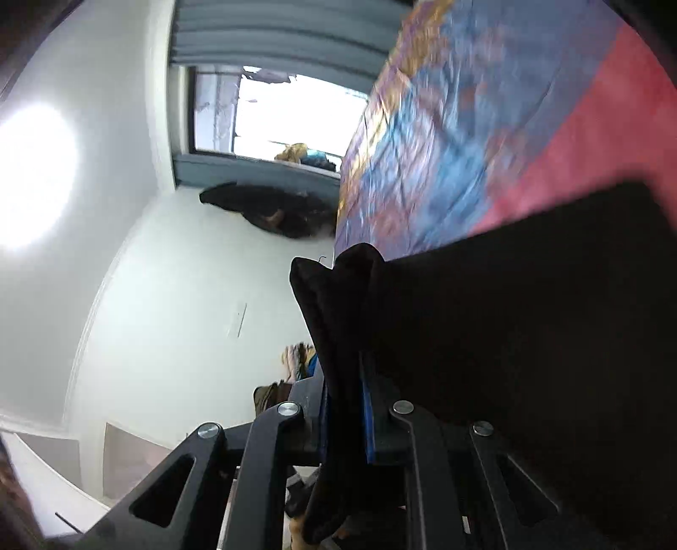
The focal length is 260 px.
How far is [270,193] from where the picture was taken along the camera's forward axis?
2305 mm

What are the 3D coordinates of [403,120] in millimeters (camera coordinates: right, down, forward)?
(157, -424, 532)

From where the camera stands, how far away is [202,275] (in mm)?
2127

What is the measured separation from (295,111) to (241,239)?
1786 mm

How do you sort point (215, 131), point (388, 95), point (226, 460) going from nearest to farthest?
point (226, 460)
point (388, 95)
point (215, 131)

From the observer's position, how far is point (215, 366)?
1806 mm

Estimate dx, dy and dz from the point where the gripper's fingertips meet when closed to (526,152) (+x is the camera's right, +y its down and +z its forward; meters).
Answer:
(0.180, -0.171, 0.049)

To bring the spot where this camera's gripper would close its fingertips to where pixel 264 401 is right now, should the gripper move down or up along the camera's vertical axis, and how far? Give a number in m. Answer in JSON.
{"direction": "down", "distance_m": 0.667}

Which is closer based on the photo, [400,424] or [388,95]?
[400,424]

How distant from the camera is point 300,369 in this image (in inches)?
64.95

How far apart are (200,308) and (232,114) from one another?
7.975 feet

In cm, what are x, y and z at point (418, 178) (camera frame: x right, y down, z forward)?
(13.9, -20.1, 41.9)

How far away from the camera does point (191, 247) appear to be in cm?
221.6

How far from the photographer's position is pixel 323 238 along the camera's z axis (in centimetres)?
274.5

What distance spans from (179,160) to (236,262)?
4.895ft

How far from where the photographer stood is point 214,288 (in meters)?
2.103

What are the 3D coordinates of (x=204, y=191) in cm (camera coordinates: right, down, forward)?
(-145.7, -105.0, 234.3)

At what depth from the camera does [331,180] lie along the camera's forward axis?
2.612 meters

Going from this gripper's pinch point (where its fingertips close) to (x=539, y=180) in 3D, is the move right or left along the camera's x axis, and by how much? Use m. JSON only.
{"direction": "right", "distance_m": 0.175}

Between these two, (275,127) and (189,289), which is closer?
(189,289)

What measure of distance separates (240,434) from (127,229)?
3.097 m

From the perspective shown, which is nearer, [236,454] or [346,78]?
[236,454]

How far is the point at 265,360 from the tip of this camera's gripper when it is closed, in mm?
2001

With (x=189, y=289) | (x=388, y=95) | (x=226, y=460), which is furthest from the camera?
(x=189, y=289)

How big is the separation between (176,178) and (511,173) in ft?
10.910

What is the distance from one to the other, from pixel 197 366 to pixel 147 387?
0.508 meters

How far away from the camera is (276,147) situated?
3062 mm
